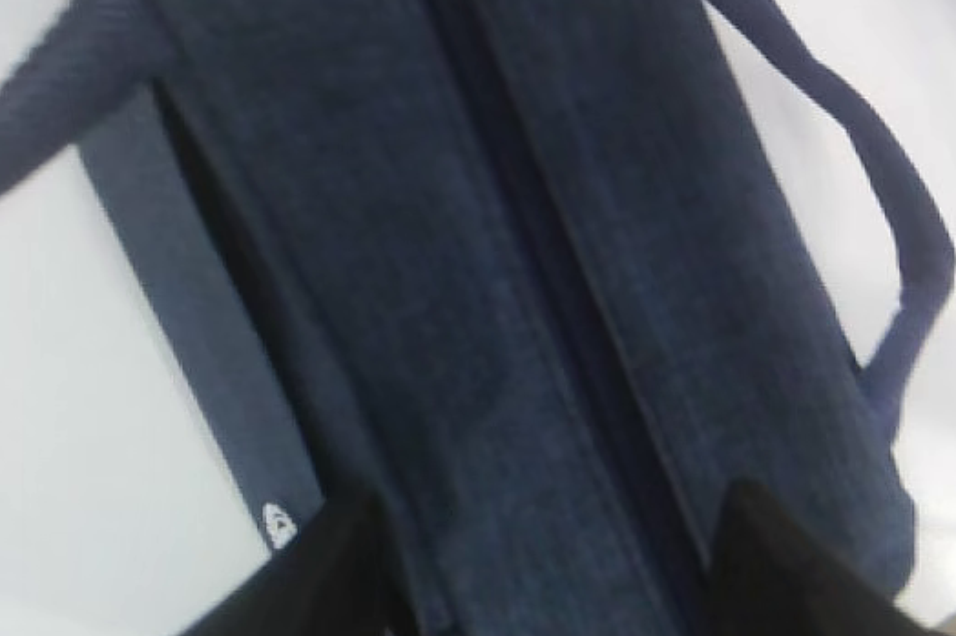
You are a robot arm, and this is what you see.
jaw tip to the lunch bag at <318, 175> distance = 67 mm.
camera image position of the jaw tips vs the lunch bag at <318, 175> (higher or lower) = Lower.
